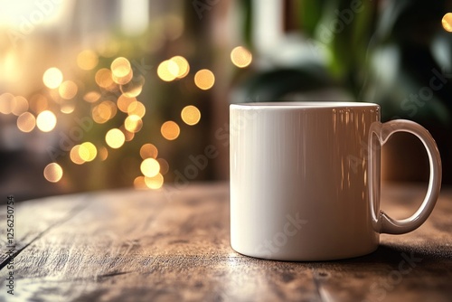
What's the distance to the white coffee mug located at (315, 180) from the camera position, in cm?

Approximately 49cm.

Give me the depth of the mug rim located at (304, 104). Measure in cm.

Maybe 56cm.

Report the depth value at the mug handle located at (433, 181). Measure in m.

Approximately 0.51m.

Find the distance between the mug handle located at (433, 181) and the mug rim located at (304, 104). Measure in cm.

About 9cm, straight-line.

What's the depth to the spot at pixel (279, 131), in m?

I'd say 0.50m.

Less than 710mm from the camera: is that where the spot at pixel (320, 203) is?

yes

